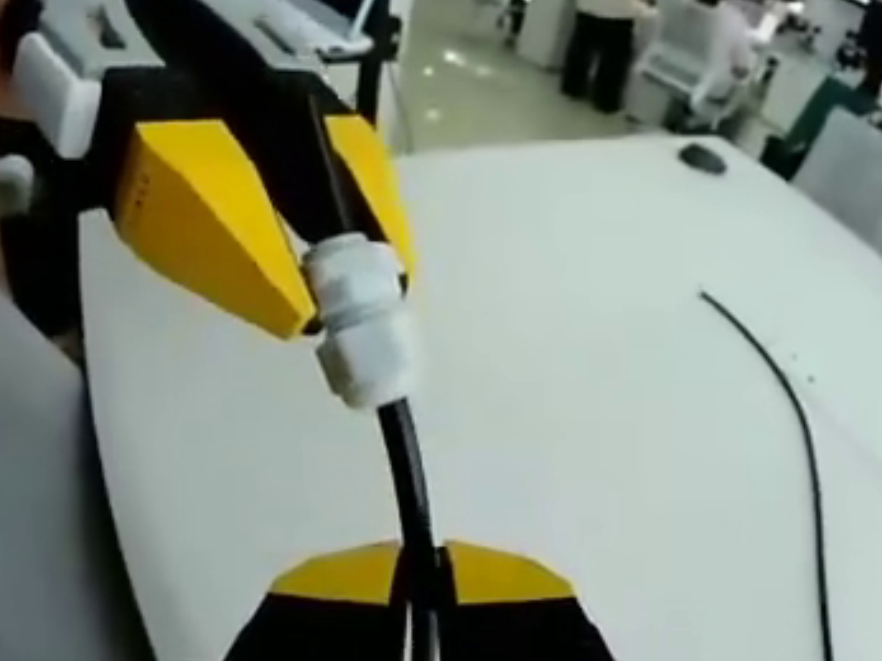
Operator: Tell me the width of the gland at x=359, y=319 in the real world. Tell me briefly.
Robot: About 0.6 inches, judging by the image.
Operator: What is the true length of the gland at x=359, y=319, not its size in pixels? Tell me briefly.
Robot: around 1.3 inches
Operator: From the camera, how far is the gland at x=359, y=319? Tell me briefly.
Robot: Approximately 3.8 inches.
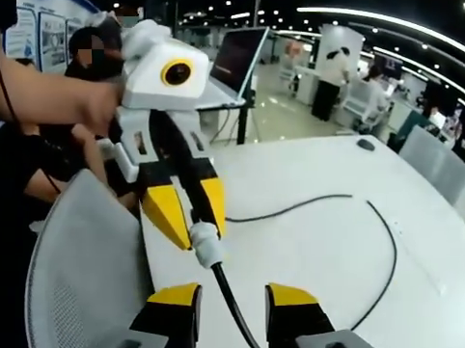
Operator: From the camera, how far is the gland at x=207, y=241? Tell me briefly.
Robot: Approximately 5.3 inches.
